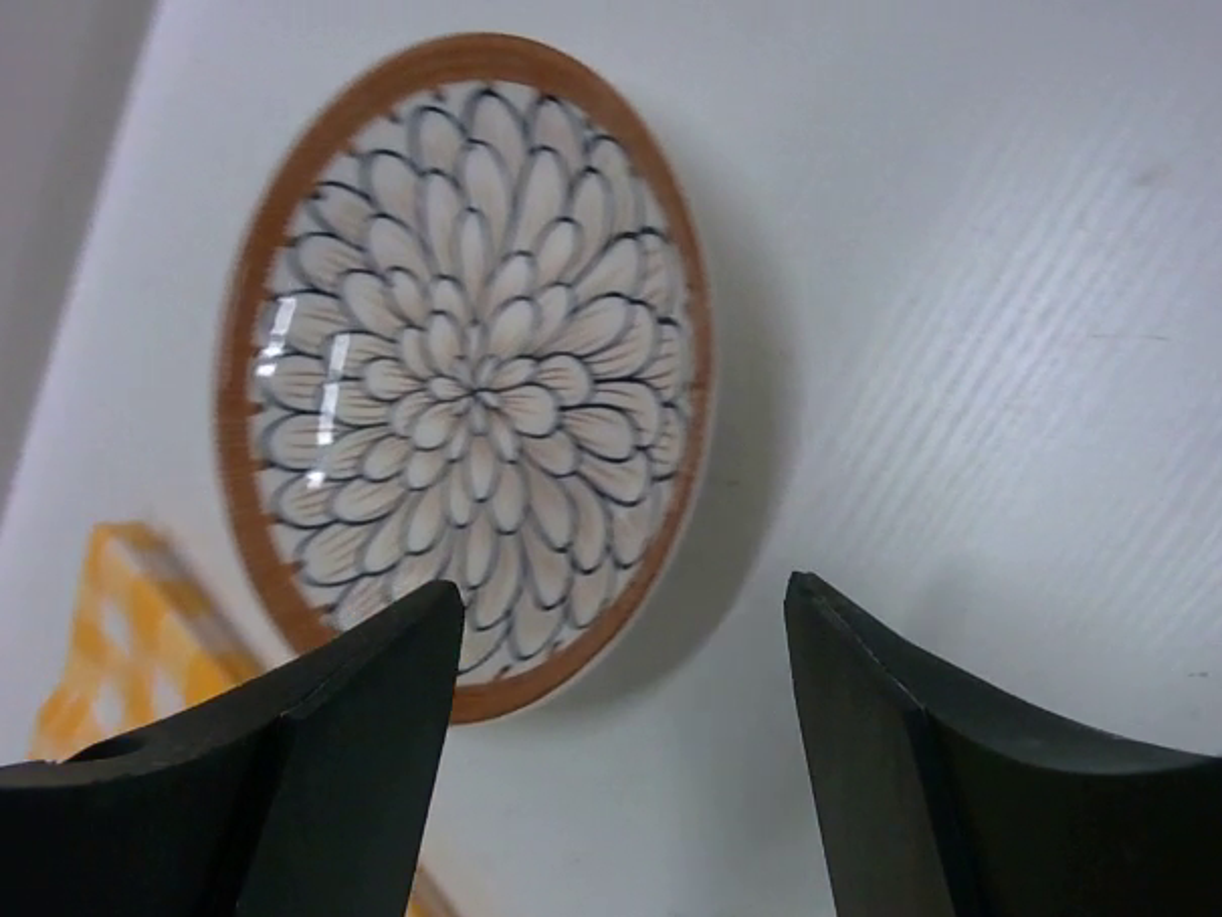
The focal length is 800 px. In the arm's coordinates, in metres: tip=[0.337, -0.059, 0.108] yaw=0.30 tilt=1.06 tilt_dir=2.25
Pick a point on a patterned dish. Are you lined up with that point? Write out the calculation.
Patterned dish: pixel (469, 372)
Where the gripper would land if lowered vertically: (797, 578)
Error right in the image ≈ -0.116 m
Error up in the image ≈ 0.071 m
Image right, in the arm's axes = (cos(yaw), sin(yaw)) = (cos(0.30), sin(0.30)) = (0.955, 0.296)
Image up, in the arm's axes = (-sin(yaw), cos(yaw)) = (-0.296, 0.955)
Move = error right * image right + error up * image up = -0.116 * (0.955, 0.296) + 0.071 * (-0.296, 0.955) = (-0.132, 0.033) m
Target = tip + move = (0.337, -0.059) + (-0.132, 0.033) = (0.205, -0.026) m
Length of the move = sqrt((-0.132)^2 + 0.033^2) = 0.136 m
Lined up (within 0.02 m)? 0.136 >= 0.02, so no
